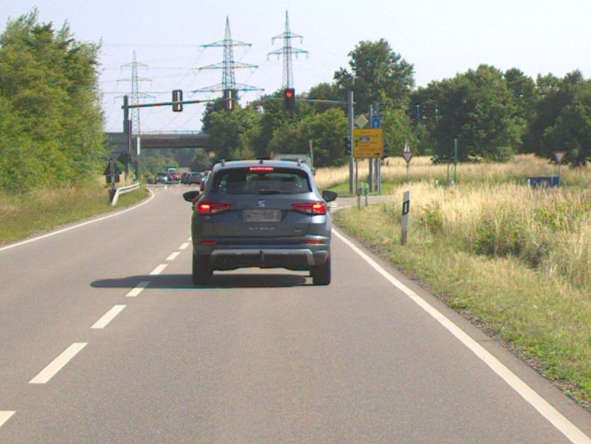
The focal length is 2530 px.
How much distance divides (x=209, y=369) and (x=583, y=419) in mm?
4135

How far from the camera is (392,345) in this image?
21101mm

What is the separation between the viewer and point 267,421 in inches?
590

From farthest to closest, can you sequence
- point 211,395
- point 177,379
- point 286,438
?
point 177,379 → point 211,395 → point 286,438

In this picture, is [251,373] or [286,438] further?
[251,373]

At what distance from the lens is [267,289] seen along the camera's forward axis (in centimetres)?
3014

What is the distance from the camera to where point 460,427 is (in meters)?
14.7

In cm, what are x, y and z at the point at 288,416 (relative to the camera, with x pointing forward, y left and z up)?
(1529, 4, -116)

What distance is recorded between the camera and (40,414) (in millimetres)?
15300

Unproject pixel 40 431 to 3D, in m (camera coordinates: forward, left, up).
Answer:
(14.38, 1.45, -1.18)

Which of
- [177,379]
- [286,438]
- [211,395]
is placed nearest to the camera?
[286,438]

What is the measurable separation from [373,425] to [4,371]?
4.45 metres

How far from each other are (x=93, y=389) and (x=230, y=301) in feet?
35.4

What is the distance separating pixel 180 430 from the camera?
47.5ft

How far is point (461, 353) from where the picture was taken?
2023 cm

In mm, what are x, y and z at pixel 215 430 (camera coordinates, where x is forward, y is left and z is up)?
(14488, 461, -1182)

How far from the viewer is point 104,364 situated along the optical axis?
19.0 m

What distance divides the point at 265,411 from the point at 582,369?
3.75 meters

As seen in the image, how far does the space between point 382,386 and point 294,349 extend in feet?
11.3

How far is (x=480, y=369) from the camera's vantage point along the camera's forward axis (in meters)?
18.6

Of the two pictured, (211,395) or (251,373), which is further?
(251,373)

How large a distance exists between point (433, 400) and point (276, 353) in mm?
3998
